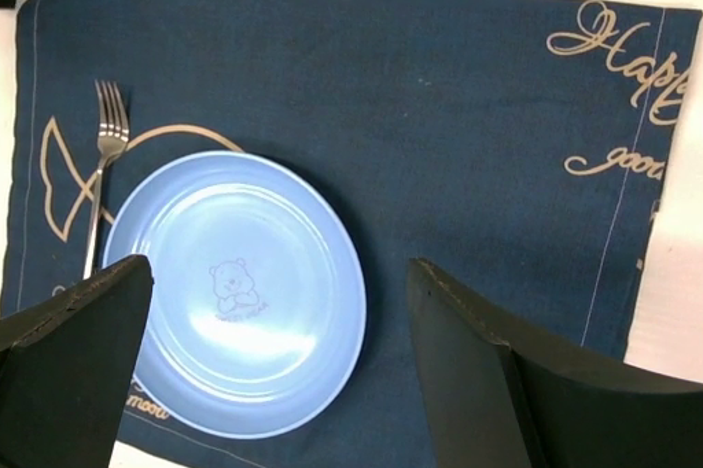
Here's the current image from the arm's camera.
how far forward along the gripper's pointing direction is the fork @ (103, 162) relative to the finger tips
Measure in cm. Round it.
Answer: 21 cm.
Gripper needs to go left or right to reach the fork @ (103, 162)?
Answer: Left.
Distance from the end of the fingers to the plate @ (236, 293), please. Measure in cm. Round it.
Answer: 25 cm.
